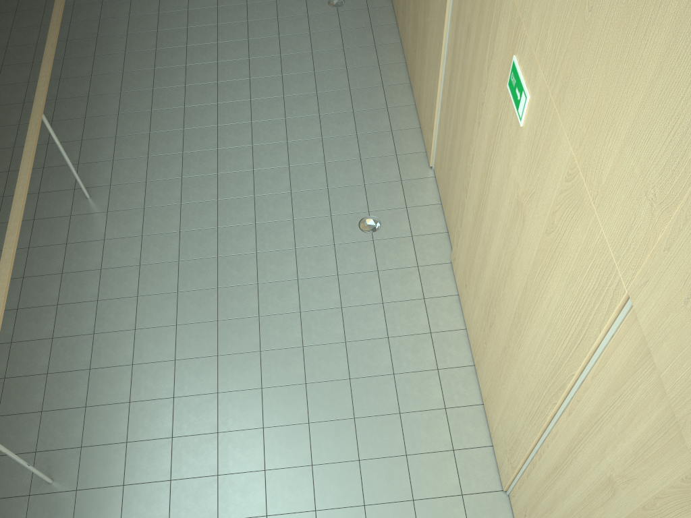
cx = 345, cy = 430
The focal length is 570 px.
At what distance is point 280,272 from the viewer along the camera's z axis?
4631 mm

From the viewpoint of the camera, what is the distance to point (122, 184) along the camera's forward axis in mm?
5147

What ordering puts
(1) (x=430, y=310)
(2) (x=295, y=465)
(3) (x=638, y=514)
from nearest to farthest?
1. (3) (x=638, y=514)
2. (2) (x=295, y=465)
3. (1) (x=430, y=310)

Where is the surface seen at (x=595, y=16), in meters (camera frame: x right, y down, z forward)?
(0.84, -1.40, 1.93)

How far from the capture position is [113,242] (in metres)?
4.86

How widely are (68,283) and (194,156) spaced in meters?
1.69

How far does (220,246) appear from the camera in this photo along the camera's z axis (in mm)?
4781

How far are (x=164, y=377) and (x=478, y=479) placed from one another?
238 centimetres

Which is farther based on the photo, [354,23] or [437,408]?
[354,23]

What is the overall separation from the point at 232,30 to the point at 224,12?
0.34m

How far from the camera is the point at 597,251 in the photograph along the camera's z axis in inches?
82.6

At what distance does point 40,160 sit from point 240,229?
2.17 m

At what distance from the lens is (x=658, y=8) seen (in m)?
1.59

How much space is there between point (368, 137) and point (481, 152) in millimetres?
2190

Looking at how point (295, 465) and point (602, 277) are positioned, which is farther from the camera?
point (295, 465)

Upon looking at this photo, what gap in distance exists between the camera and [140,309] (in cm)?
454

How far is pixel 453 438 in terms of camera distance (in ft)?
12.9

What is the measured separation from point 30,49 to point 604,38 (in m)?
6.53

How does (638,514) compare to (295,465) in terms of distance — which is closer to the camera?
(638,514)

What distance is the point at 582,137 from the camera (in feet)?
6.95

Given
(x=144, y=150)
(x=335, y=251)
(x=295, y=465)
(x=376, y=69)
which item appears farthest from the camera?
(x=376, y=69)

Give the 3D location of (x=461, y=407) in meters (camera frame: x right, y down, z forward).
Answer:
(0.82, -0.16, 4.04)

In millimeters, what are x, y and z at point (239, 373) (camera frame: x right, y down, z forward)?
(-787, -424, 4243)
